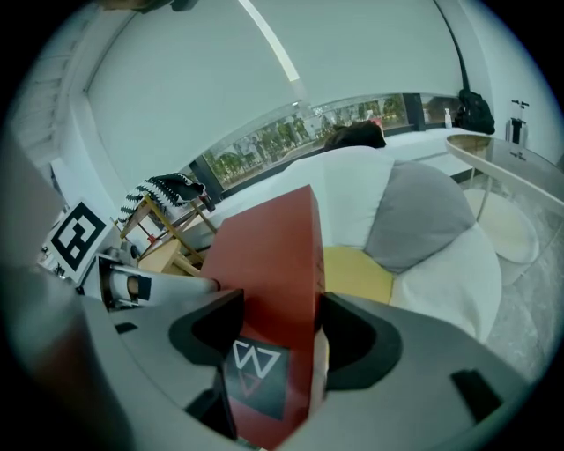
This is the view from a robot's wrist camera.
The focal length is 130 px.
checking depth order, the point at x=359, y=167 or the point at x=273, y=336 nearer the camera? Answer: The point at x=273, y=336
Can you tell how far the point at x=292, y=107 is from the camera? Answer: Roughly 64.5 cm
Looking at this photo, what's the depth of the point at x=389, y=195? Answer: Roughly 31.5 cm
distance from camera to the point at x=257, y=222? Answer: Roughly 12.9 cm
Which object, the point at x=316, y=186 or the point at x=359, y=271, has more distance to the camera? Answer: The point at x=316, y=186
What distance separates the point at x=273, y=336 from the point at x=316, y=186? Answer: Roughly 47.4 cm
